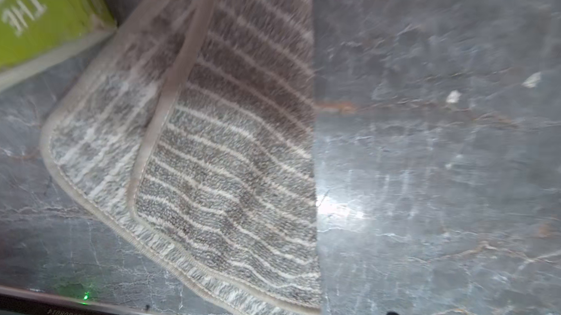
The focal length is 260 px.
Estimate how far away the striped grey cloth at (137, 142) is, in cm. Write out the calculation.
Real size ≈ 16.8 cm
Edge pixels: (41, 145), (312, 137)
Apparent size = √((312 - 41)² + (145 - 137)²) = 271 px
Depth = focal length × real size / apparent size = 260 × 16.8 / 271 = 16.1 cm
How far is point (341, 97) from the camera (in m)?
0.159
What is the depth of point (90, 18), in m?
0.119
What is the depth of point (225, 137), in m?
0.166
